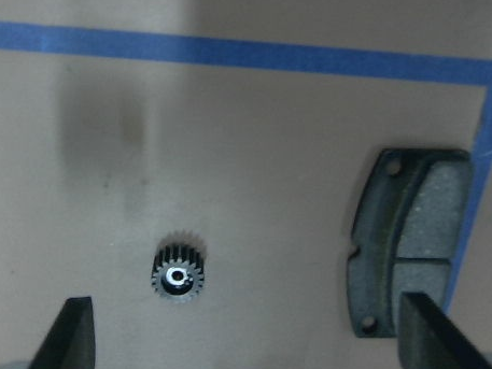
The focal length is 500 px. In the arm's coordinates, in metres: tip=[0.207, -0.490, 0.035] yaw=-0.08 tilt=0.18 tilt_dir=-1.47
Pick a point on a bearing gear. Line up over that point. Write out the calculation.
Bearing gear: at (178, 264)
Going straight down, the gripper lands at: (230, 231)
Error right in the image ≈ -0.021 m
Error up in the image ≈ -0.009 m
Image right, in the arm's axes = (cos(yaw), sin(yaw)) = (cos(-0.08), sin(-0.08)) = (0.997, -0.080)
Image up, in the arm's axes = (-sin(yaw), cos(yaw)) = (0.080, 0.997)
Move = error right × image right + error up × image up = -0.021 × (0.997, -0.080) + (-0.009) × (0.080, 0.997) = (-0.022, -0.007) m
Target = tip + move = (0.207, -0.490) + (-0.022, -0.007) = (0.185, -0.497) m
Distance to move = √((-0.022)² + (-0.007)²) = 0.023 m
Lined up before the move (within 0.02 m)? 0.023 ≥ 0.02, so no
